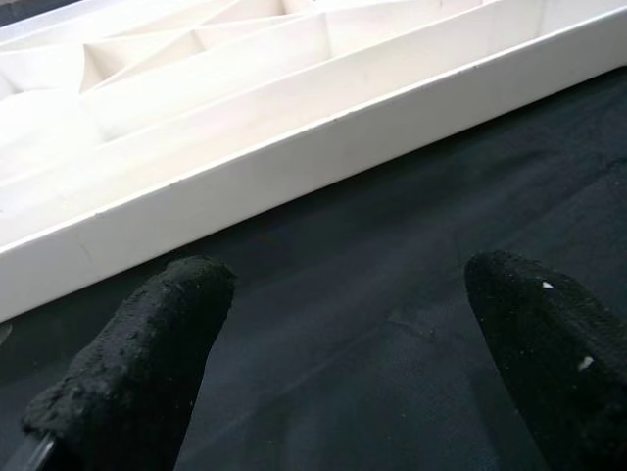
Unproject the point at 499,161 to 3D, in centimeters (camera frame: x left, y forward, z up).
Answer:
(-8.1, 18.1, 3.3)

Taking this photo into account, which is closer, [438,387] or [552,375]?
[552,375]

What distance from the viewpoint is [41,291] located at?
0.159 meters

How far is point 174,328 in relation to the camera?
0.228ft

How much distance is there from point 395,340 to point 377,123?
8.4 centimetres

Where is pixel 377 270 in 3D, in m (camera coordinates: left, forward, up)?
(-0.023, 0.157, -0.014)

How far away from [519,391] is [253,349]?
9.2 cm

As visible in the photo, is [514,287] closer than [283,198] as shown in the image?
Yes

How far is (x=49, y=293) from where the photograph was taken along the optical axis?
160 mm

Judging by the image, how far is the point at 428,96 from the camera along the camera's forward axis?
0.529 feet

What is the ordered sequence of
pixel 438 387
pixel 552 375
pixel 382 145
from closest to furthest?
pixel 552 375
pixel 438 387
pixel 382 145

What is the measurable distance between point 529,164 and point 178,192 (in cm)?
14.7

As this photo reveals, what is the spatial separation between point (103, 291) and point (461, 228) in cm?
15.3

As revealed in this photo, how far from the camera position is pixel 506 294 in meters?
0.081

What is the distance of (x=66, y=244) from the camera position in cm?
14.6

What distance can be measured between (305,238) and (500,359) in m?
0.101

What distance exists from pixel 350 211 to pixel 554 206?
82mm

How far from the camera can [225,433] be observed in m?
0.128

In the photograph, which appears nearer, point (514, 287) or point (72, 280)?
point (514, 287)

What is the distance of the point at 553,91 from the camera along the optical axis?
190 mm

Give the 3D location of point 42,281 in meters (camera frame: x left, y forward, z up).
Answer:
(0.106, 0.154, -0.017)

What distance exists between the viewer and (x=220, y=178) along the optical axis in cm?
14.9

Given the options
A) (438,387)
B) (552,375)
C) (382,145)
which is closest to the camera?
(552,375)
